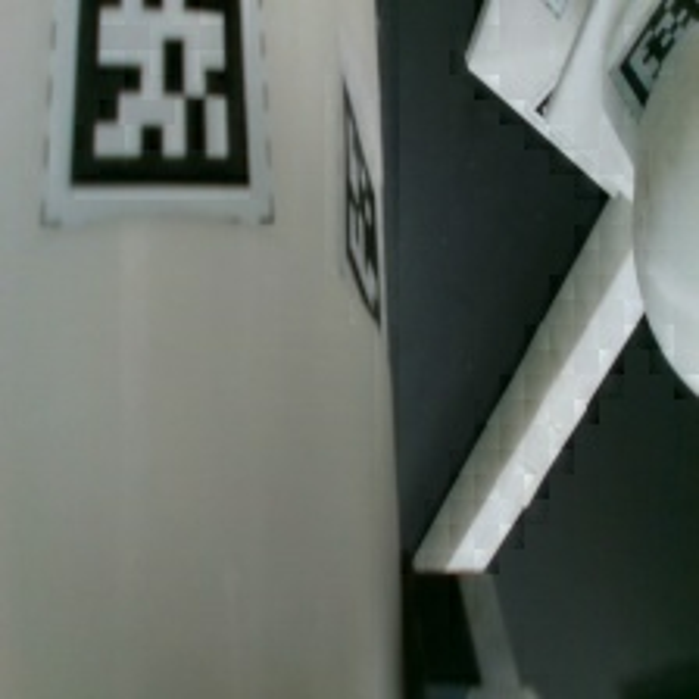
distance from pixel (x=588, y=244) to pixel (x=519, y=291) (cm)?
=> 3.7 cm
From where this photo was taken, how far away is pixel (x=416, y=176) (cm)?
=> 26.1 cm
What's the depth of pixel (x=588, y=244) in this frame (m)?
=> 0.265 m
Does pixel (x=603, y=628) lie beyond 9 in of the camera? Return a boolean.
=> true
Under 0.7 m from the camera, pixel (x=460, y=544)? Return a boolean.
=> true
